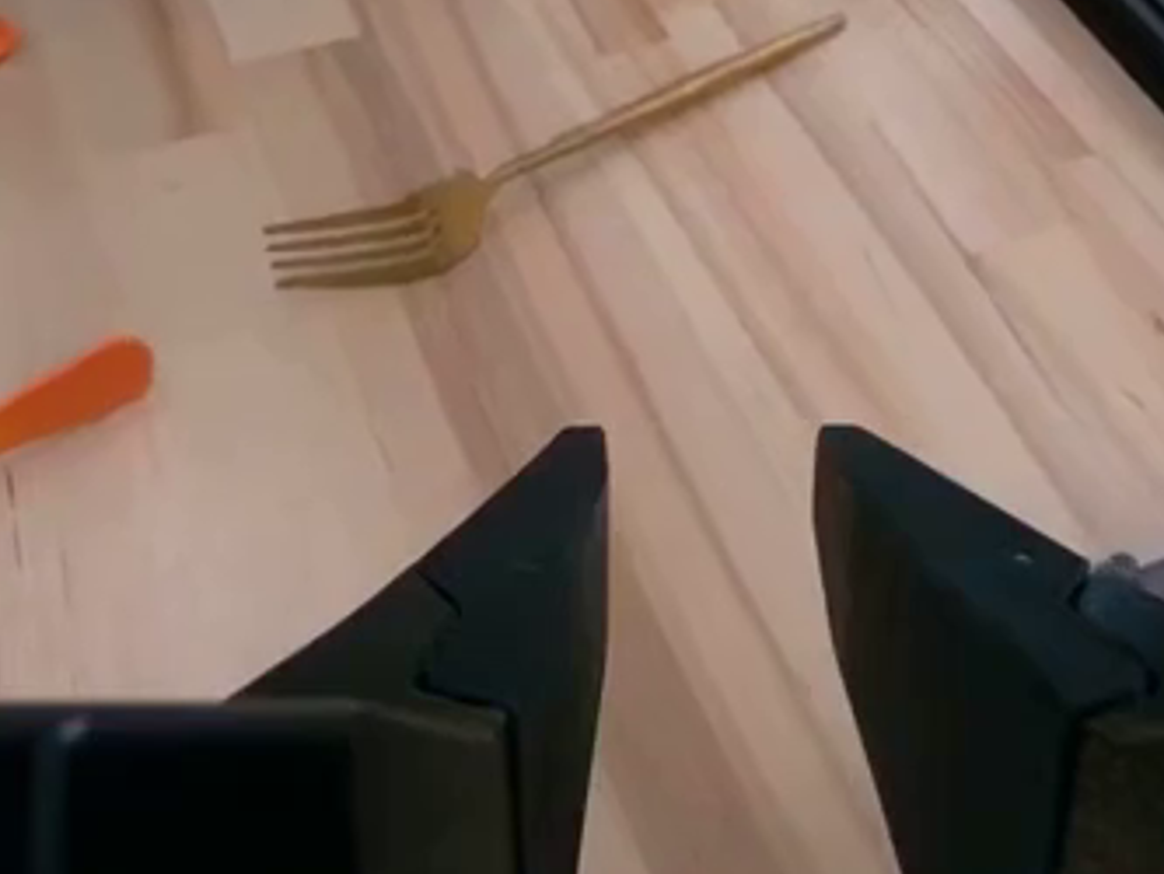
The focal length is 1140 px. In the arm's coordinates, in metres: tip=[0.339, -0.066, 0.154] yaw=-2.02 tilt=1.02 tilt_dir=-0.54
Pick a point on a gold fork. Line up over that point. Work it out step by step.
Gold fork: pixel (400, 242)
Where the gripper would land: (566, 829)
Offset right in the image ≈ -0.051 m
Offset up in the image ≈ 0.142 m
Image right, in the arm's axes = (cos(yaw), sin(yaw)) = (cos(-2.02), sin(-2.02)) = (-0.434, -0.901)
Image up, in the arm's axes = (-sin(yaw), cos(yaw)) = (0.901, -0.434)
Move = offset right * image right + offset up * image up = -0.051 * (-0.434, -0.901) + 0.142 * (0.901, -0.434) = (0.150, -0.016) m
Target = tip + move = (0.339, -0.066) + (0.150, -0.016) = (0.489, -0.082) m
Distance to move = sqrt(0.150^2 + (-0.016)^2) = 0.151 m
Lined up before moving (within 0.02 m)? 0.151 >= 0.02, so no
